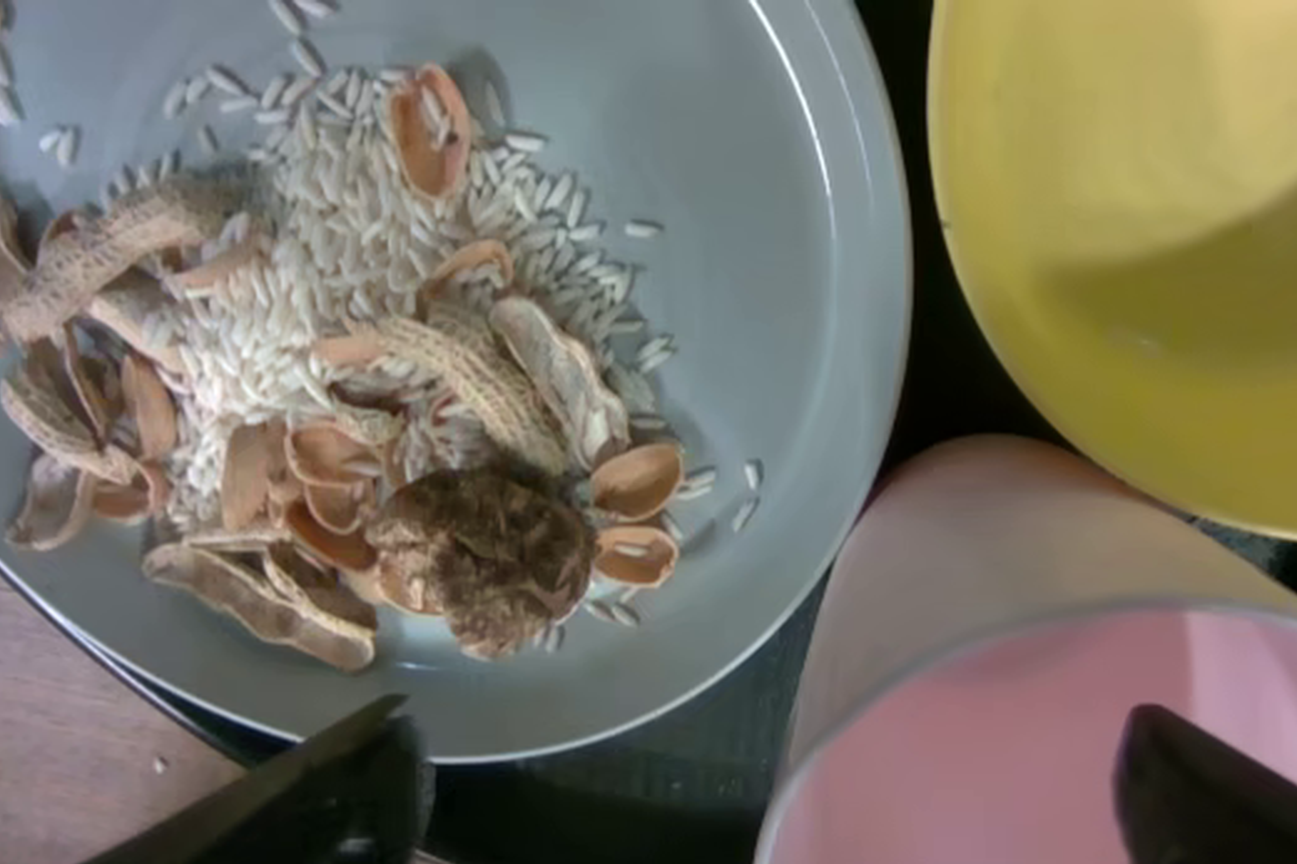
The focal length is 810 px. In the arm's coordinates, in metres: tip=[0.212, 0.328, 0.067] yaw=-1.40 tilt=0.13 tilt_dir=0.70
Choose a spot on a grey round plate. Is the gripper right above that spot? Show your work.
Grey round plate: at (705, 100)
Spot straight below the gripper: (789, 530)
Gap right in the image ≈ -0.015 m
Gap up in the image ≈ 0.076 m
Image right, in the arm's axes = (cos(yaw), sin(yaw)) = (cos(-1.40), sin(-1.40)) = (0.170, -0.985)
Image up, in the arm's axes = (-sin(yaw), cos(yaw)) = (0.985, 0.170)
Move = gap right × image right + gap up × image up = -0.015 × (0.170, -0.985) + 0.076 × (0.985, 0.170) = (0.072, 0.028) m
Goal = tip + move = (0.212, 0.328) + (0.072, 0.028) = (0.284, 0.356) m
Length of the move = √(0.072² + 0.028²) = 0.077 m
Lined up (within 0.02 m)? 0.077 ≥ 0.02, so no
